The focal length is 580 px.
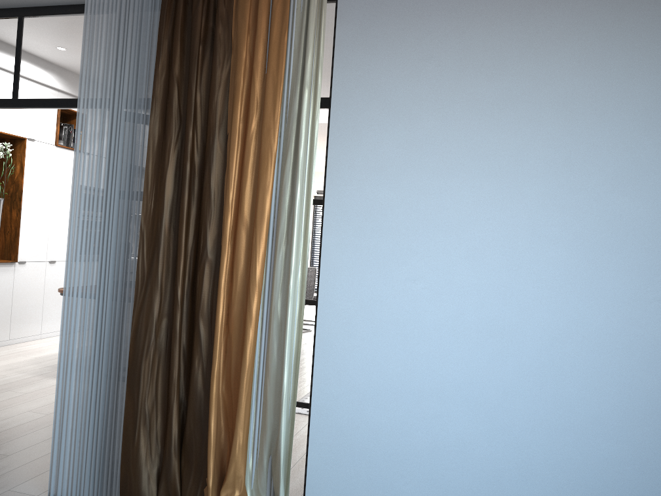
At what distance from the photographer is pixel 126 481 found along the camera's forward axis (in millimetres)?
2706

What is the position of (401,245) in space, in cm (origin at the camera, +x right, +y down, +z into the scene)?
(32, -1, 263)

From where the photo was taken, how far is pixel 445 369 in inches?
101

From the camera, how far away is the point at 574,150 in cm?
244

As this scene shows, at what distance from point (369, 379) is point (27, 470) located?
2.13 metres

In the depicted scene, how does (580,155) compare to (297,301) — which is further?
(297,301)

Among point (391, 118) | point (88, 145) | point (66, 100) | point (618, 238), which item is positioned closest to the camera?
point (618, 238)

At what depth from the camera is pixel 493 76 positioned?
2531 mm

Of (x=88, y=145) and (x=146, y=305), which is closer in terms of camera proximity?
(x=146, y=305)

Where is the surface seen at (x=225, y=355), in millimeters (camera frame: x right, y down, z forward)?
(-496, 508, 2760)

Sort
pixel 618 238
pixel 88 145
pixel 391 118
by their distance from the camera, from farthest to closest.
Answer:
pixel 88 145, pixel 391 118, pixel 618 238

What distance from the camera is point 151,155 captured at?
2779 mm

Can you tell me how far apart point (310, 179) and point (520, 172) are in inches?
36.7

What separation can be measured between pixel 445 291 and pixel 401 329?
26 centimetres

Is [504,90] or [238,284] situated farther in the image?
[238,284]

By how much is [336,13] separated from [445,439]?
6.98ft

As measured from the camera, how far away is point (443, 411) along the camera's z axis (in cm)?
258

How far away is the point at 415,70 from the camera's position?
2.62 metres

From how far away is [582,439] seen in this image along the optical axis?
2.43 m

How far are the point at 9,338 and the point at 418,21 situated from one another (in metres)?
6.13

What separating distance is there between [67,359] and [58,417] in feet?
1.00

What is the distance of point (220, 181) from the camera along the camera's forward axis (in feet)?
9.11

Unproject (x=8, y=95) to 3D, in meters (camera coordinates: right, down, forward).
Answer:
(-1.95, -0.92, 3.49)
